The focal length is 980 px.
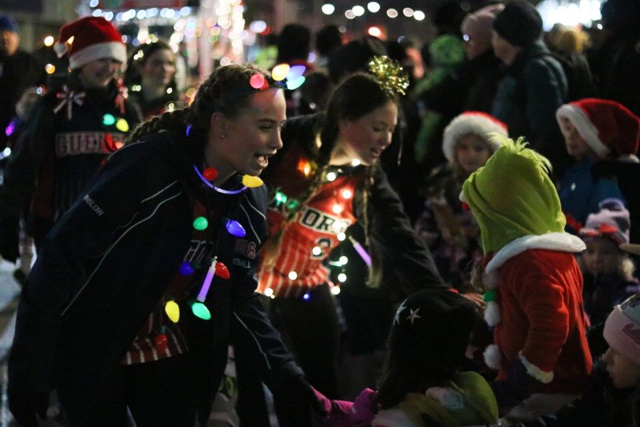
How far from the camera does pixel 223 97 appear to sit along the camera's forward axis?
367cm

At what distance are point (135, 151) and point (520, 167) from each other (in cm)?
156

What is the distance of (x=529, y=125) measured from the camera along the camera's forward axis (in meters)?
6.96

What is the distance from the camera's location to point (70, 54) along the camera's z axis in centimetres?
630

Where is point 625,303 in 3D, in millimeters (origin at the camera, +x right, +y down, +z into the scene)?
(1088, 322, 3502)

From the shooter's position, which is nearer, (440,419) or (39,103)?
(440,419)

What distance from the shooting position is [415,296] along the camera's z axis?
349 centimetres

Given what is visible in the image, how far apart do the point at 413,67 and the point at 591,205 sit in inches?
154

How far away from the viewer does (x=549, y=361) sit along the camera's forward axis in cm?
367

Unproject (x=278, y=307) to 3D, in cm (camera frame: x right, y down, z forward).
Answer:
(-22, 48, 508)

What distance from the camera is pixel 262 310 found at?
3936mm

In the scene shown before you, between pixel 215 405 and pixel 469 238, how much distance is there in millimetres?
2521

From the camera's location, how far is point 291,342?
5.11 m

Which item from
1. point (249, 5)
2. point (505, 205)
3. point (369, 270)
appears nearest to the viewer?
point (505, 205)

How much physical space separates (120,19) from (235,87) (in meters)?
16.3

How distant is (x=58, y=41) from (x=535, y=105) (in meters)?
3.34

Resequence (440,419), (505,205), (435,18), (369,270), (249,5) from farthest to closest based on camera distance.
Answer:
(249,5), (435,18), (369,270), (505,205), (440,419)

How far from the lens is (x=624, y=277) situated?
5523mm

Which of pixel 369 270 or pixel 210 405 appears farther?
pixel 369 270

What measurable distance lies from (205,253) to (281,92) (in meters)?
0.69

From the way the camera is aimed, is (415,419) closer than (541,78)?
Yes

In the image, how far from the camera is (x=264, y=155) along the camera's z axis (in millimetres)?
3705

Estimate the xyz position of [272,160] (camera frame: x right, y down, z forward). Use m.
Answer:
(-0.24, -0.26, 4.89)
